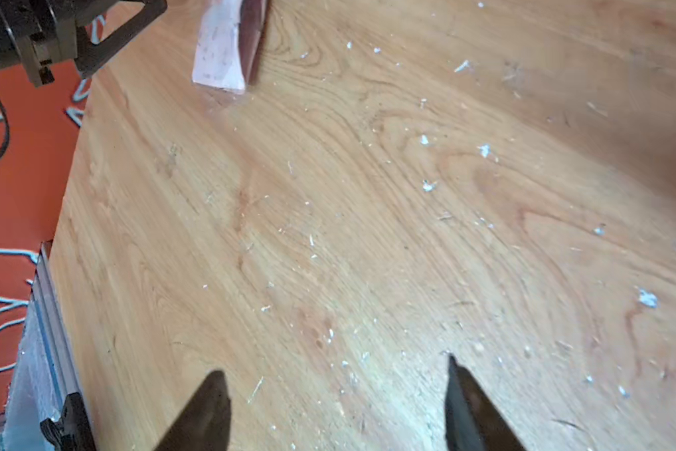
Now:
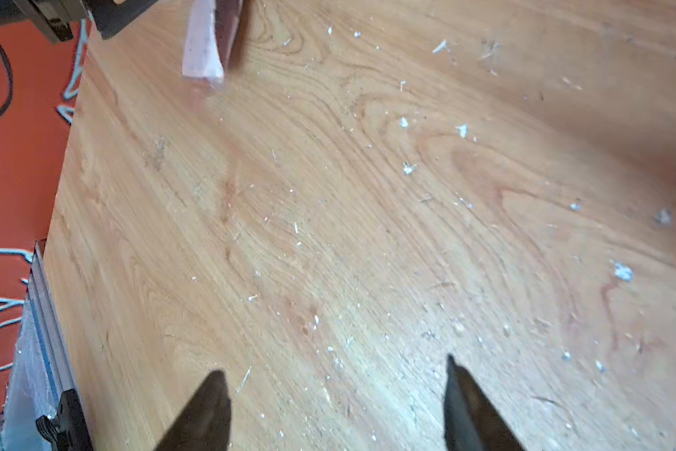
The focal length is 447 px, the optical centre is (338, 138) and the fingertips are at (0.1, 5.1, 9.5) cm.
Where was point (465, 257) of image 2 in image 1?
[485, 276]
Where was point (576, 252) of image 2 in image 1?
[600, 276]
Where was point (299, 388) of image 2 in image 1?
[312, 401]
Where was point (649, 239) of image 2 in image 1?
[674, 267]
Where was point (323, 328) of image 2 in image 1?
[337, 341]
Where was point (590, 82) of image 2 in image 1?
[616, 108]
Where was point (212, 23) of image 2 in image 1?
[235, 35]
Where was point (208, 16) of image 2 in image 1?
[229, 28]
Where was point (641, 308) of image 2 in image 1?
[665, 336]
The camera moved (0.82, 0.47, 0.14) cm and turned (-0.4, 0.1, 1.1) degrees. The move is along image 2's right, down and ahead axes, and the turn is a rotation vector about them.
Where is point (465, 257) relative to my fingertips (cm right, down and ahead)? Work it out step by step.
Match in image 1: (485, 276)
Lens distortion: small
With the camera's turn undone = (485, 276) rotated by (0.4, -0.1, -1.1) degrees = (486, 270)
Shift in x = 486 - 465 = 21 px
Pixels from centre = 486 - 338 = 148 px
Depth = (focal length * move right - pixels from centre * move ahead) / shift = (447 * 0.82 - 148 * 0.14) / 21 = (366.54 - 20.72) / 21 = 345.82 / 21 = 16.5 cm
Right of the camera: about 4.7 cm
Down from the camera: about 4.1 cm
From the fingertips = (right, down, depth) - fingertips = (4.7, 4.1, 16.5) - (0.1, 5.1, 9.5) = (4.6, -1.0, 7.0) cm
Would closing now pinch that exact spot? no
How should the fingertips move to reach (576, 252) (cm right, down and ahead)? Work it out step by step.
Match in image 1: (600, 276)
Lens distortion: small
With the camera's turn undone = (600, 276) rotated by (0.4, -0.1, -1.1) degrees = (601, 267)
Shift in x = 601 - 576 = 25 px
Pixels from centre = 601 - 338 = 263 px
Depth = (focal length * move right - pixels from centre * move ahead) / shift = (447 * 0.82 - 263 * 0.14) / 25 = (366.54 - 36.82) / 25 = 329.72 / 25 = 13.2 cm
Right of the camera: about 7.1 cm
Down from the camera: about 3.1 cm
From the fingertips = (right, down, depth) - fingertips = (7.1, 3.1, 13.2) - (0.1, 5.1, 9.5) = (7.0, -2.0, 3.7) cm
Would closing now pinch that exact spot? no
